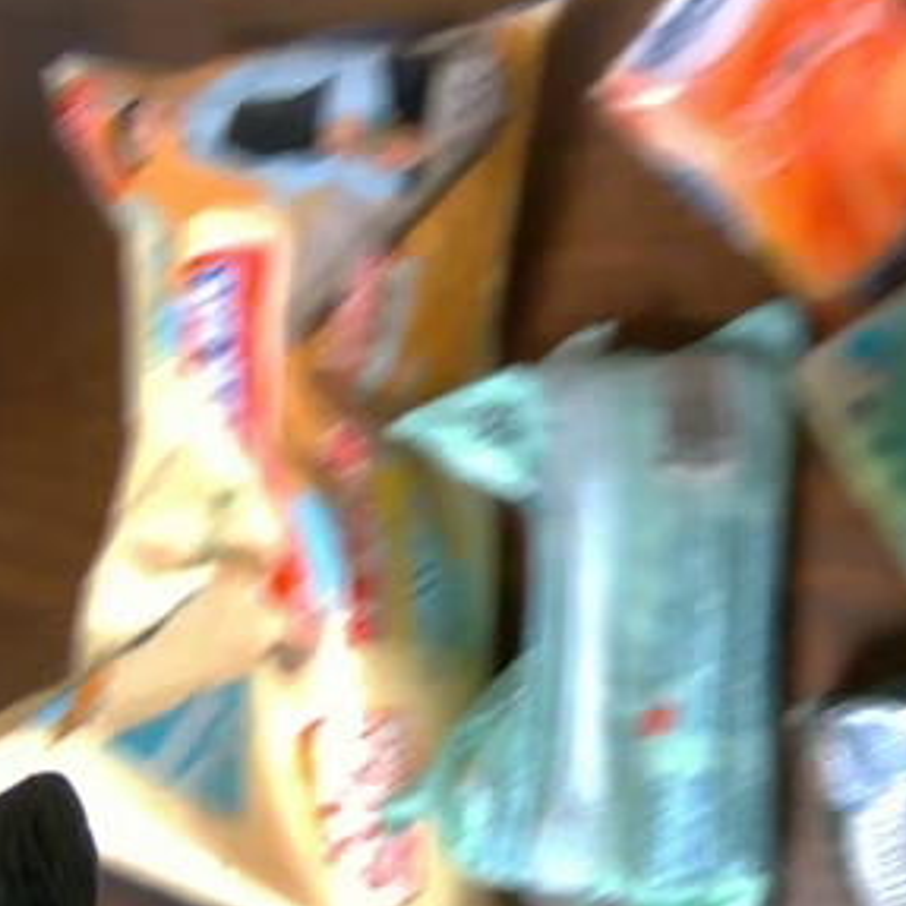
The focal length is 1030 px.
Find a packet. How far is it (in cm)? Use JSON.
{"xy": [598, 790], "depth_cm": 17.5}
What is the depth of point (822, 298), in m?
0.188
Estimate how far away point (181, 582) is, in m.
0.232
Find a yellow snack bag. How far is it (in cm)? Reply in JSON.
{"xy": [301, 168], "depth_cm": 19.8}
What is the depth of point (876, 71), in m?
0.179
